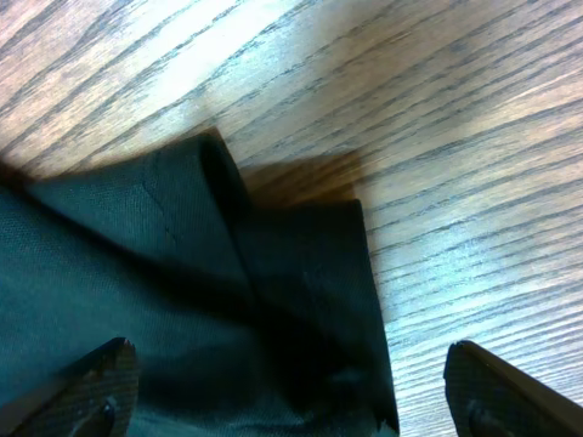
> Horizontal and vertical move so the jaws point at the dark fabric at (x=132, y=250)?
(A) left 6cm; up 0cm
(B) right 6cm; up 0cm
A
